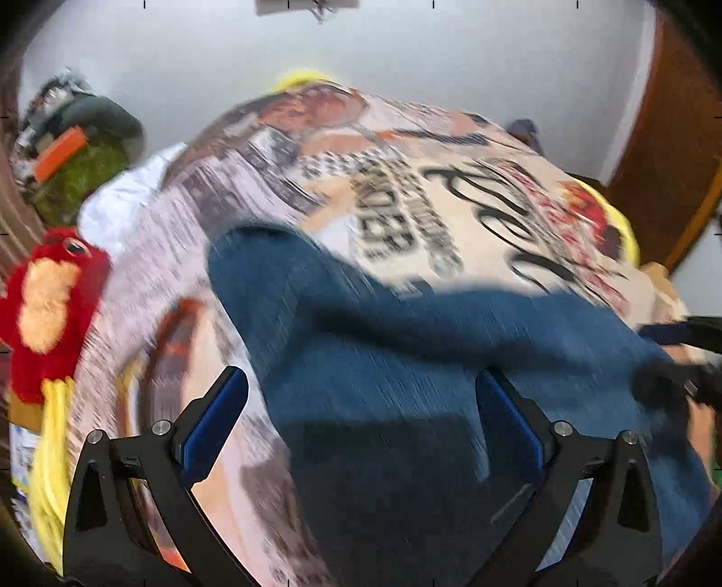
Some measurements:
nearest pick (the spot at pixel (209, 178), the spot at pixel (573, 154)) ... the spot at pixel (209, 178)
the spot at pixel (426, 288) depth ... 20 centimetres
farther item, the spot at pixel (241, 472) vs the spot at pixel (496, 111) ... the spot at pixel (496, 111)
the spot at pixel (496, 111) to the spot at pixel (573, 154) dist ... 74 centimetres
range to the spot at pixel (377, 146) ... 37 centimetres
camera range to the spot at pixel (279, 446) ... 17 centimetres
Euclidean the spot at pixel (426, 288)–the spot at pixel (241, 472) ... 20 centimetres
